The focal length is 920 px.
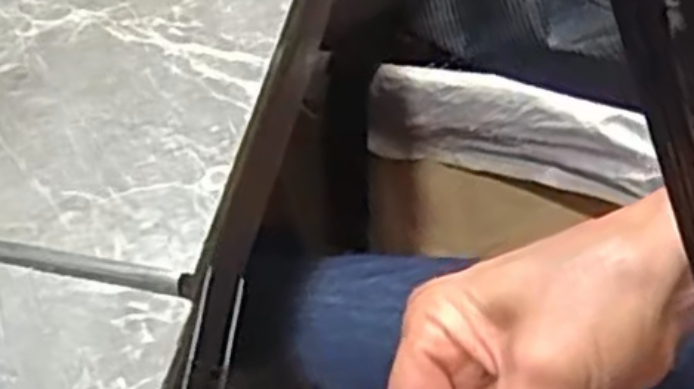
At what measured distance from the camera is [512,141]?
651 millimetres

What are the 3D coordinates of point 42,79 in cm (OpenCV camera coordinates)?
(-13.6, -5.2, 41.0)

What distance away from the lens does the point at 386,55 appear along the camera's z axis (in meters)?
0.68

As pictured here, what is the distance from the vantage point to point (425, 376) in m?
0.31

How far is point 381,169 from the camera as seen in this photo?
2.389 feet

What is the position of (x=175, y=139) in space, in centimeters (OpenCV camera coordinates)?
(-7.2, -2.3, 38.5)

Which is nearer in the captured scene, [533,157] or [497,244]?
[533,157]

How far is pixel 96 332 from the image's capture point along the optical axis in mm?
344

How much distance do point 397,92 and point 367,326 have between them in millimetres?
235

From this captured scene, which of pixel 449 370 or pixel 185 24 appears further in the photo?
pixel 185 24

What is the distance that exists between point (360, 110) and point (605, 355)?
16.55 inches

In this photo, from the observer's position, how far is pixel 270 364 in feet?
1.65

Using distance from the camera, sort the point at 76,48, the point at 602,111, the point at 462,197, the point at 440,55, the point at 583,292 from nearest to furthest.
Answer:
the point at 583,292 → the point at 76,48 → the point at 602,111 → the point at 440,55 → the point at 462,197

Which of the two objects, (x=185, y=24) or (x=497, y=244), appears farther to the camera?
(x=497, y=244)

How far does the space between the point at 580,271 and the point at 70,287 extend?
0.19 metres

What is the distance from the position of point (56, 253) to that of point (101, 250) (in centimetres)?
1.8

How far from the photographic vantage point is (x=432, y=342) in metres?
0.31

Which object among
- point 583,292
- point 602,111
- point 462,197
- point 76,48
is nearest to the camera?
point 583,292

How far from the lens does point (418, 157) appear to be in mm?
720

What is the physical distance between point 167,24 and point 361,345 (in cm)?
18.5

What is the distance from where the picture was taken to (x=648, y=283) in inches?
11.69

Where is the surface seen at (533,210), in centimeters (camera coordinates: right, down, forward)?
(15.5, 1.3, 77.0)

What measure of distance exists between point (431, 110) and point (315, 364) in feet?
0.82
